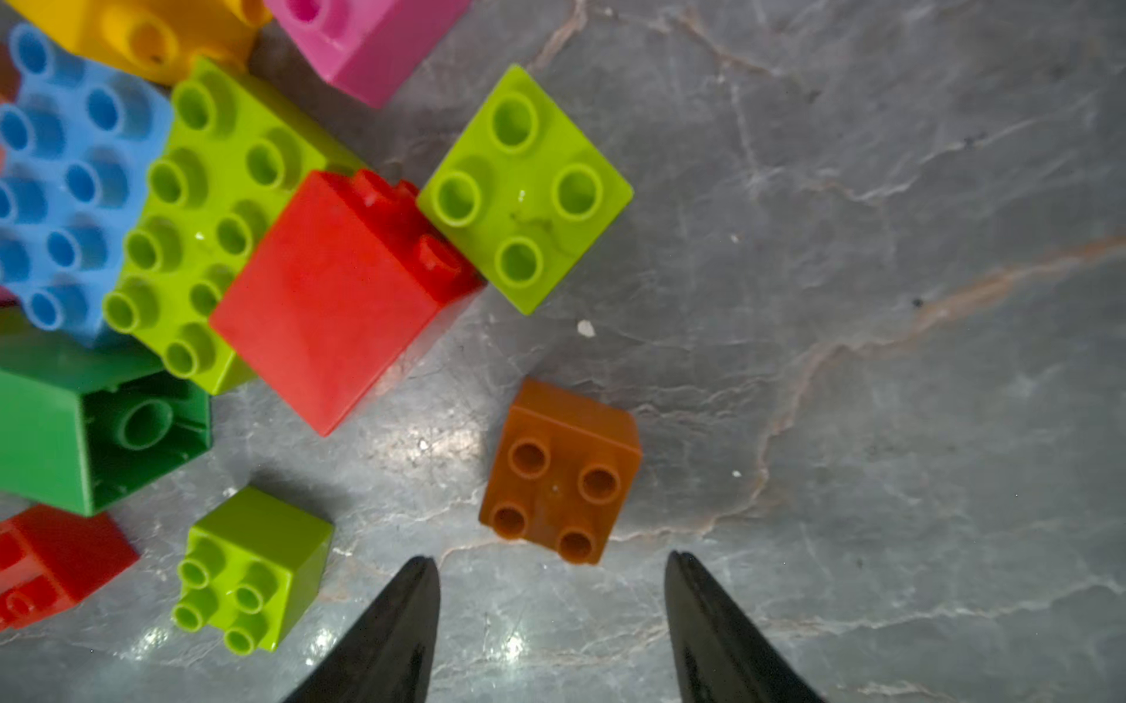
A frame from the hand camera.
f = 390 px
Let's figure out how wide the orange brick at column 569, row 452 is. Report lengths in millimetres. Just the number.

30

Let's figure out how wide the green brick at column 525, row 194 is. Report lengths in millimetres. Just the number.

31

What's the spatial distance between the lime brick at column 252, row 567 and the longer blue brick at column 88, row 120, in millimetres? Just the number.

107

